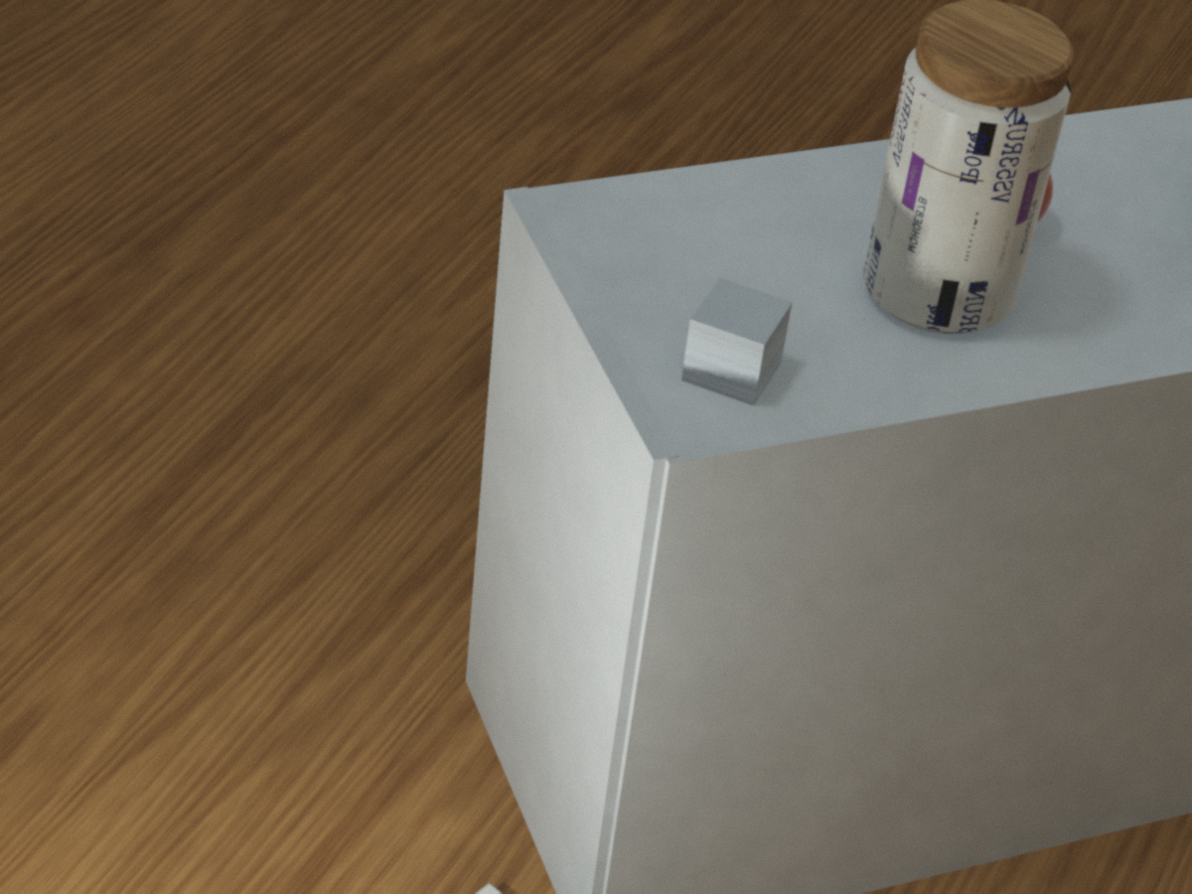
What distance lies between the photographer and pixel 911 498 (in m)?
1.066

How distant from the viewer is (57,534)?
1.417m

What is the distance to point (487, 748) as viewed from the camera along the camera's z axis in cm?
132.2

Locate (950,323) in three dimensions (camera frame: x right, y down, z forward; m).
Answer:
(0.160, -0.056, 1.069)

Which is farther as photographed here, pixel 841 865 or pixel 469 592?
pixel 469 592

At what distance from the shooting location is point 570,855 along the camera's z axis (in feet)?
3.979

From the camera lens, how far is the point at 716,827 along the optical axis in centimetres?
118.2

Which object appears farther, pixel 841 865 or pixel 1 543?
pixel 1 543

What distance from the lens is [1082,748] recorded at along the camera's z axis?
4.102ft

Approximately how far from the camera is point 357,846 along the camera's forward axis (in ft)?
4.139

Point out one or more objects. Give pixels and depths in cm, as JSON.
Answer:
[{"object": "block", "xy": [736, 341], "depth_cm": 101.2}]

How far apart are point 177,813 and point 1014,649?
17.78 inches

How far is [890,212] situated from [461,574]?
1.514ft

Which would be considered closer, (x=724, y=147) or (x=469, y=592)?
(x=469, y=592)

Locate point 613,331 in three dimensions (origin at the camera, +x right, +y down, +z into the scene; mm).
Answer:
(8, -52, 1060)

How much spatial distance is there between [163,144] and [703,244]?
2.381 feet

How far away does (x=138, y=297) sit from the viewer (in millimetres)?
1593

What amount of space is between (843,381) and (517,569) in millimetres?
246
